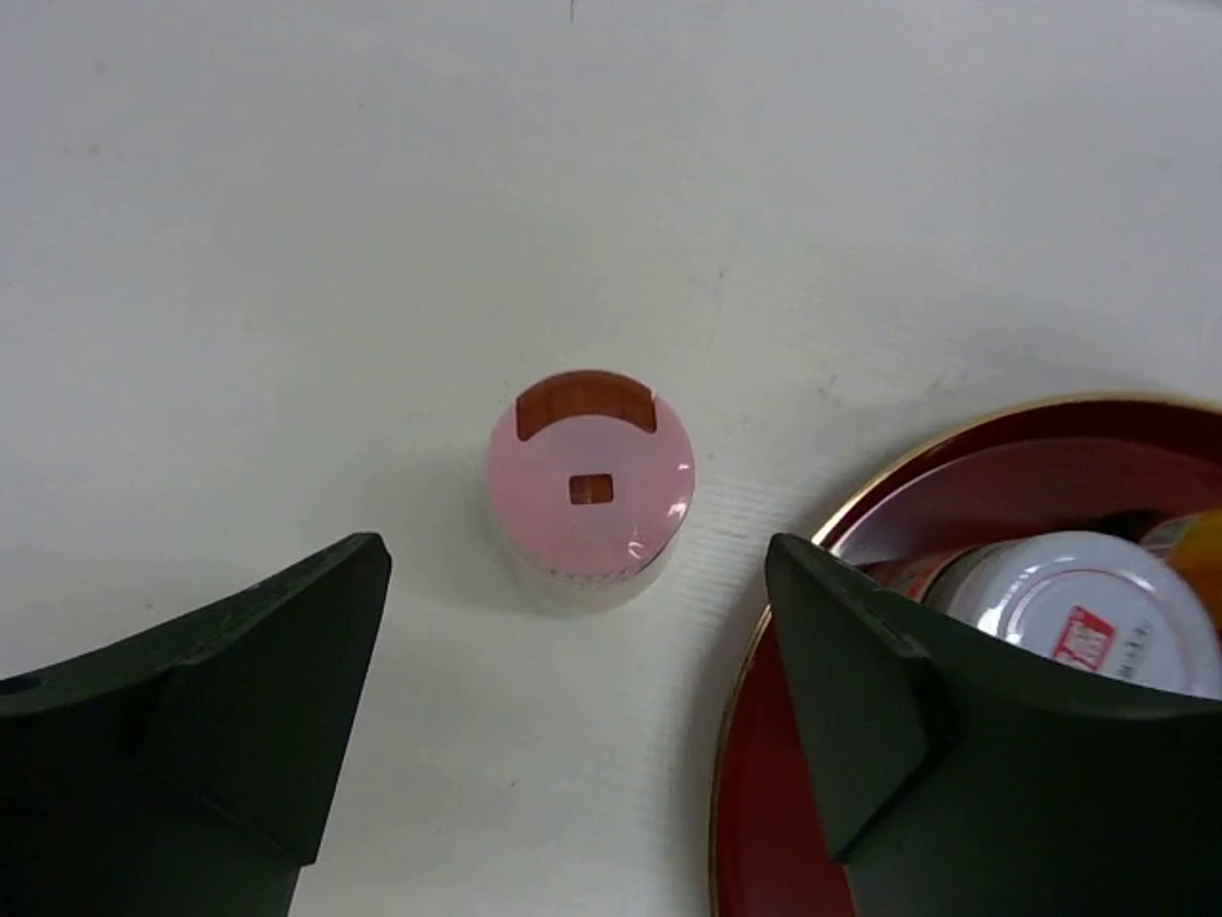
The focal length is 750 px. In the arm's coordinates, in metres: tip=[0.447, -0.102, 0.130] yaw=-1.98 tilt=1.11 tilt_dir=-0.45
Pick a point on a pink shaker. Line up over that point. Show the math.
Pink shaker: pixel (592, 469)
Where the gripper would land: (571, 557)
Offset right in the image ≈ 0.005 m
Offset up in the image ≈ 0.019 m
Image right, in the arm's axes = (cos(yaw), sin(yaw)) = (cos(-1.98), sin(-1.98)) = (-0.398, -0.917)
Image up, in the arm's axes = (-sin(yaw), cos(yaw)) = (0.917, -0.398)
Move = offset right * image right + offset up * image up = 0.005 * (-0.398, -0.917) + 0.019 * (0.917, -0.398) = (0.015, -0.012) m
New position = tip + move = (0.447, -0.102) + (0.015, -0.012) = (0.462, -0.114) m
Distance to move = sqrt(0.015^2 + (-0.012)^2) = 0.019 m
Lined up already (within 0.02 m)? 0.019 < 0.02, so yes
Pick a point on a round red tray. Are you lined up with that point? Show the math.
Round red tray: pixel (1045, 467)
Where the gripper would land: (571, 557)
Offset right in the image ≈ 0.179 m
Offset up in the image ≈ 0.044 m
Image right, in the arm's axes = (cos(yaw), sin(yaw)) = (cos(-1.98), sin(-1.98)) = (-0.398, -0.917)
Image up, in the arm's axes = (-sin(yaw), cos(yaw)) = (0.917, -0.398)
Move = offset right * image right + offset up * image up = 0.179 * (-0.398, -0.917) + 0.044 * (0.917, -0.398) = (-0.031, -0.182) m
New position = tip + move = (0.447, -0.102) + (-0.031, -0.182) = (0.416, -0.284) m
Distance to move = sqrt((-0.031)^2 + (-0.182)^2) = 0.185 m
Lined up (within 0.02 m)? 0.185 >= 0.02, so no
